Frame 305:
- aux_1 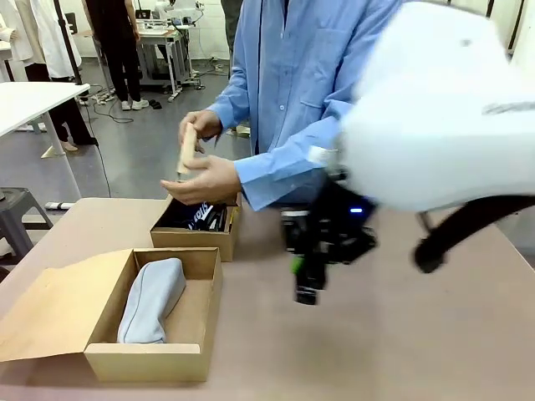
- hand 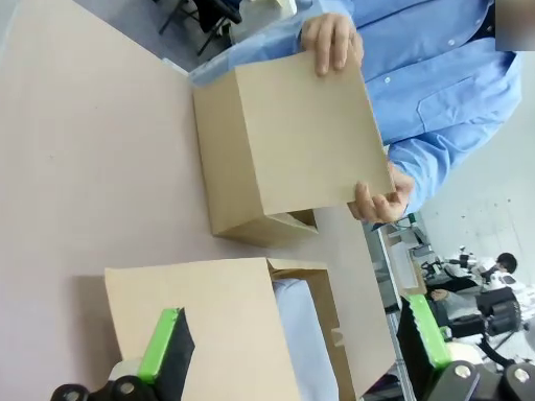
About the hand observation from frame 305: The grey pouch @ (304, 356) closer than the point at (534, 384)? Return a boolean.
false
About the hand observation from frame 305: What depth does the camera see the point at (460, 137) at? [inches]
Depth: 26.7 inches.
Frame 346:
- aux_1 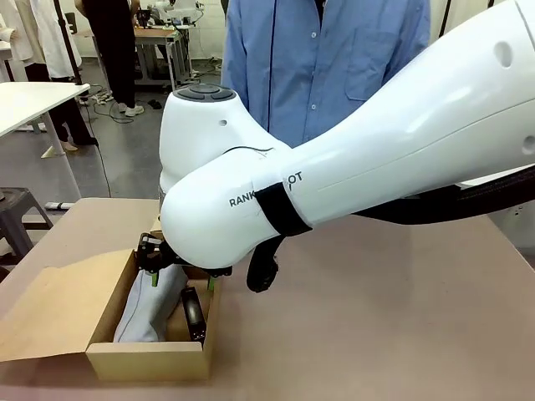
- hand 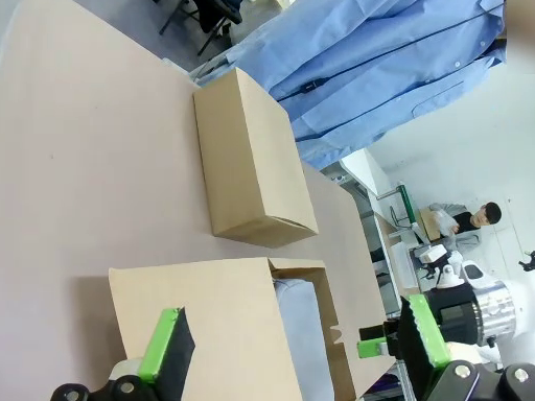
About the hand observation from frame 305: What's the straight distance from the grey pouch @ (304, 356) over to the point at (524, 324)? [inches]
It's about 17.8 inches.
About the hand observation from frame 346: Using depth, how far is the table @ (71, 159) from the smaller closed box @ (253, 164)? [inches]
9.0 inches
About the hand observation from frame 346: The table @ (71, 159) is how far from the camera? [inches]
13.3 inches from the camera.
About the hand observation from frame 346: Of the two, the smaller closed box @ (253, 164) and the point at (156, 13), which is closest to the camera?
The smaller closed box @ (253, 164) is closest.
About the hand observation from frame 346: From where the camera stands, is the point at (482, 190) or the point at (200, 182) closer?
The point at (200, 182), it seems.
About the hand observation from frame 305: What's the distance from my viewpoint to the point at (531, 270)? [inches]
Estimated at 106.1 inches.
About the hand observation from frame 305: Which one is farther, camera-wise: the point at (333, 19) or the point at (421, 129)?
The point at (421, 129), it's more distant.
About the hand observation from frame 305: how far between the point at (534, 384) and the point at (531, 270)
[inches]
137.0 inches or so.
